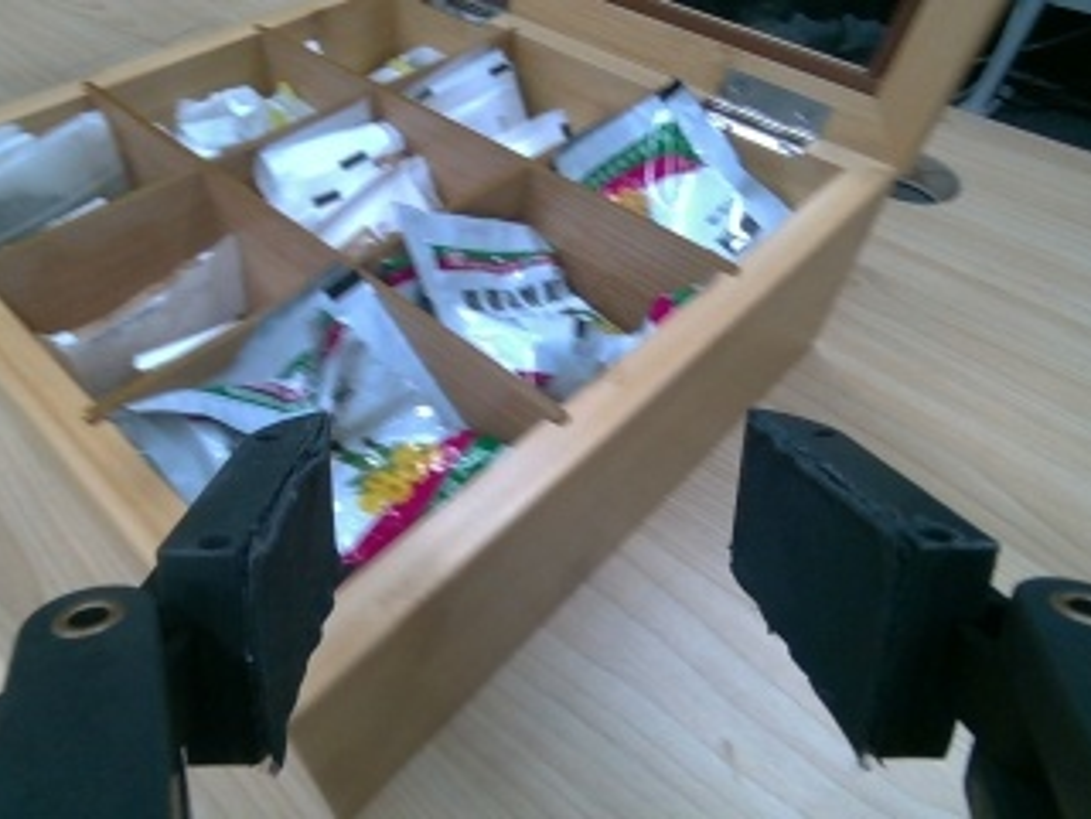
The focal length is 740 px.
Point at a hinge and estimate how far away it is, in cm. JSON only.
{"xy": [758, 110], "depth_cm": 24.6}
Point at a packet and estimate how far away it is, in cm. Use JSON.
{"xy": [506, 302], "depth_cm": 20.8}
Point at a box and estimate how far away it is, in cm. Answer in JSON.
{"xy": [441, 605], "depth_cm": 14.0}
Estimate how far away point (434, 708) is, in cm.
17.4
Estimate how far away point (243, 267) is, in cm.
23.5
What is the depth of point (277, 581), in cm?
7.2
